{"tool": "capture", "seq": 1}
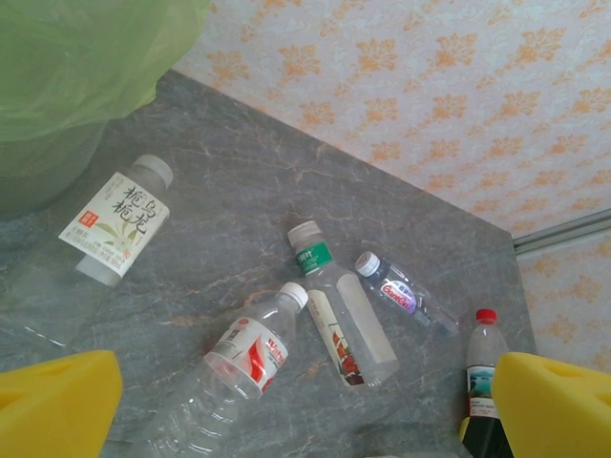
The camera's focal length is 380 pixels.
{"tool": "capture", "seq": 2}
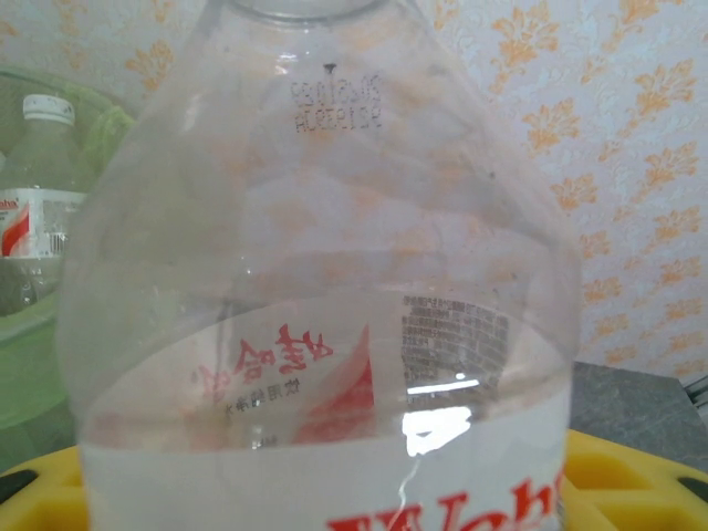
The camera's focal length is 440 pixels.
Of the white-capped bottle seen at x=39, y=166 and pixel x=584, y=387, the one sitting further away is pixel x=584, y=387.
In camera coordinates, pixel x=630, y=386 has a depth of 71.1 cm.
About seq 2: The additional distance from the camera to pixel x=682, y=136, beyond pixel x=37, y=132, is 9.7 cm.
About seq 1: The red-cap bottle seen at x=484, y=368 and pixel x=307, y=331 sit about 31.3 cm from each other.
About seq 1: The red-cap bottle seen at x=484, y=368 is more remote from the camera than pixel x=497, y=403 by 48.5 cm.
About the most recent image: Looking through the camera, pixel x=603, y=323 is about 64.1 cm away.
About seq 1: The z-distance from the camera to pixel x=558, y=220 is 80.3 cm.
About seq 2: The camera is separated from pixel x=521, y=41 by 35.6 cm.
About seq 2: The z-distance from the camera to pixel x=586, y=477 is 7.1 cm.
